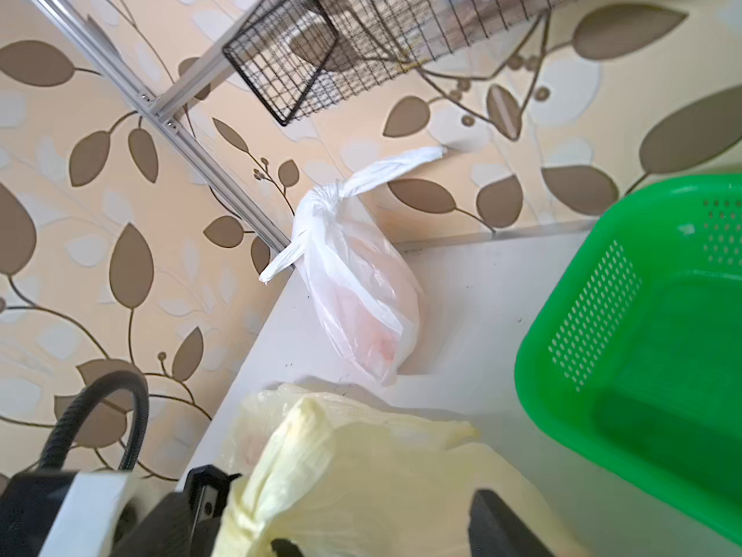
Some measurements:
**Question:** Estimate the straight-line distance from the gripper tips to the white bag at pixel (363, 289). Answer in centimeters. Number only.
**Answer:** 41.7

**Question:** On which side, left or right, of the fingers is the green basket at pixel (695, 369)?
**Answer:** right

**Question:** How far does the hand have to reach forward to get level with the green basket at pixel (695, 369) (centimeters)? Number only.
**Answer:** 23.1

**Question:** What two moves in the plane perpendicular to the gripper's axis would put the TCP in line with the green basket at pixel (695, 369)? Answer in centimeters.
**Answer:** right 33.5; down 13.0

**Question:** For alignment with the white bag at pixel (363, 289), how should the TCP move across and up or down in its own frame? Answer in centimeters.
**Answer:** right 4.8; down 13.4

